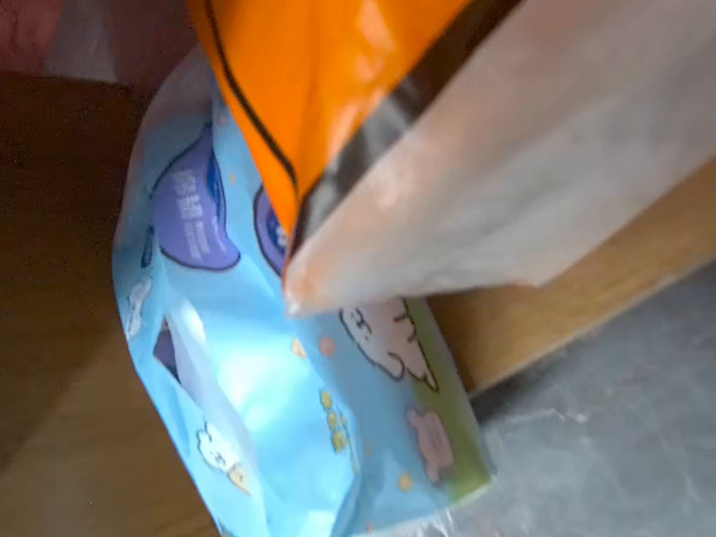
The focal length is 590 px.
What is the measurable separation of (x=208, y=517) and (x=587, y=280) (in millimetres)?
214

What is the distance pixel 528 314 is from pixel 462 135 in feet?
0.278

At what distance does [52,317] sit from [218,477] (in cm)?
14.6

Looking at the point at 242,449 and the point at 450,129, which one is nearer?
the point at 450,129

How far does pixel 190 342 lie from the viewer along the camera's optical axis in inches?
6.76

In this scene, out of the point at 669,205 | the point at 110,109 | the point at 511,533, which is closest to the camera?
the point at 669,205

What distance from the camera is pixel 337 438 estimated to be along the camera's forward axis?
13.7 centimetres

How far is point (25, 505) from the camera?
232mm

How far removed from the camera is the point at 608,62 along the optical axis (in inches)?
2.42

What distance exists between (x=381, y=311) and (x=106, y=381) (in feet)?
0.600

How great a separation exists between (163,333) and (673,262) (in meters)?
0.140

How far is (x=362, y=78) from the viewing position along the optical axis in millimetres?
66

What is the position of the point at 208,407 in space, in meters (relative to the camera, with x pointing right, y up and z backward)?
(-0.045, -0.039, -0.173)

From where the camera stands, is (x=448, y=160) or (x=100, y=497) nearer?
(x=448, y=160)

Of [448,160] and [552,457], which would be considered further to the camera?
[552,457]

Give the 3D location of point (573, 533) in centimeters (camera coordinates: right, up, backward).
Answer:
(5.8, -6.7, -15.9)

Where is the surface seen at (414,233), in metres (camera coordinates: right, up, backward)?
(0.007, 0.004, -0.078)

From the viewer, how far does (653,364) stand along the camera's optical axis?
0.462 ft

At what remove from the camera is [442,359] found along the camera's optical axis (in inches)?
6.04

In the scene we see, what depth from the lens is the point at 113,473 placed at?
0.257 meters

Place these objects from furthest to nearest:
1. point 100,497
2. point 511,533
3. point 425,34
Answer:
1. point 100,497
2. point 511,533
3. point 425,34

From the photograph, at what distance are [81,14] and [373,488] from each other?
41.4cm

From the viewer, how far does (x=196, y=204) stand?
175mm
